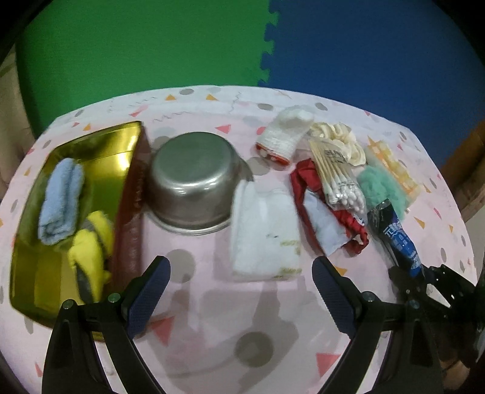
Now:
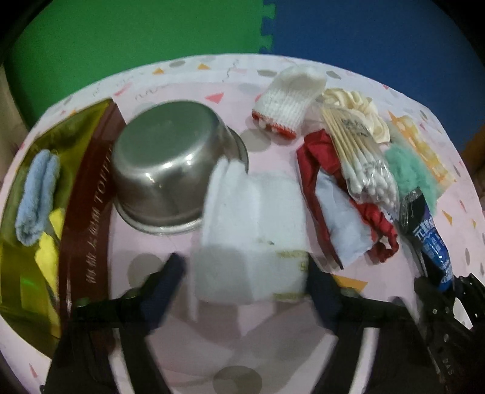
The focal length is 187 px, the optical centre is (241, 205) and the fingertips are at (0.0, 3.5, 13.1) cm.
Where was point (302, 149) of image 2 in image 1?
[294, 173]
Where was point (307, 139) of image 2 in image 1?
[298, 166]
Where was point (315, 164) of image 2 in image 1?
[303, 184]
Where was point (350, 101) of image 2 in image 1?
[332, 133]
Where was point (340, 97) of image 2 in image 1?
[325, 130]
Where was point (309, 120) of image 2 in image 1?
[299, 149]
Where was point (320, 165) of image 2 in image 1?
[307, 185]
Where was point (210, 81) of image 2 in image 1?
[218, 112]
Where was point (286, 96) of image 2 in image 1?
[283, 132]
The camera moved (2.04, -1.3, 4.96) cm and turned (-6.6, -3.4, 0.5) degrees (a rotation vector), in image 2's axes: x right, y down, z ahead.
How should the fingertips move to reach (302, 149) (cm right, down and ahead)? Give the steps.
Match in image 1: (294, 173)
Lens distortion: small
Without the rotation = (294, 173) rotated by (6.6, 3.4, -0.5) degrees = (307, 149)
Shift in x = 307 − 302 = 5 px, too small to triangulate
Estimated depth ≈ 15.0 cm
Right of the camera ≈ 5.2 cm
Down from the camera ≈ -4.8 cm
Offset = (right, down, depth) − fingertips = (5.2, -4.8, 15.0) − (0.0, 3.5, 13.1) = (5.2, -8.3, 1.9) cm
Is that point where the fingertips would close? no
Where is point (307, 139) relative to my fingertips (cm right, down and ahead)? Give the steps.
Match in image 1: (298, 166)
Lens distortion: small
Without the rotation = (298, 166) rotated by (6.6, 3.4, -0.5) degrees = (312, 141)
Shift in x = 312 − 307 = 5 px, too small to triangulate
Estimated depth ≈ 14.1 cm
Right of the camera ≈ 5.5 cm
Down from the camera ≈ -5.4 cm
Offset = (right, down, depth) − fingertips = (5.5, -5.4, 14.1) − (0.0, 3.5, 13.1) = (5.5, -8.9, 1.0) cm
Is that point where the fingertips would close? no
